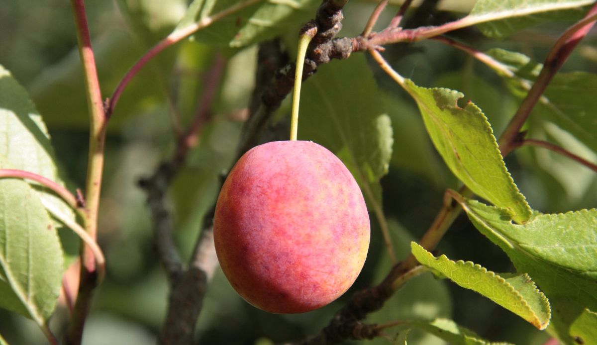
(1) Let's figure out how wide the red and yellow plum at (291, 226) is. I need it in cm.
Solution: 3.6 centimetres
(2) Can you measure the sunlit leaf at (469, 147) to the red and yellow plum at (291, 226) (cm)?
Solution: 4.8 centimetres
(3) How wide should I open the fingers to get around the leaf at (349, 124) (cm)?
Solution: 2.5 centimetres
